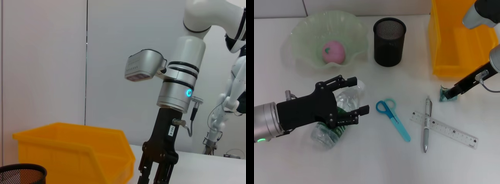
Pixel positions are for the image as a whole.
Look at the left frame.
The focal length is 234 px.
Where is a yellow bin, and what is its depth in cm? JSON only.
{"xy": [73, 153], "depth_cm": 42.4}
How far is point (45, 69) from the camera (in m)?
0.661
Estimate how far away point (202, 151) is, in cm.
224.7
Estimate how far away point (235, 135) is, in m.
2.102
